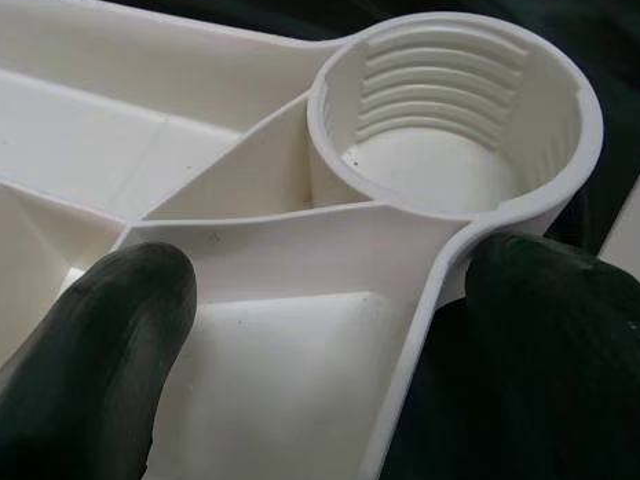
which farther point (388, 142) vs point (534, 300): point (388, 142)
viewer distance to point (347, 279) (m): 0.120
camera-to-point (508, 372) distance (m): 0.081
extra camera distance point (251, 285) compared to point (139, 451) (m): 0.052
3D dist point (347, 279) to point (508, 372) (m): 0.046
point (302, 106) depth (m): 0.146
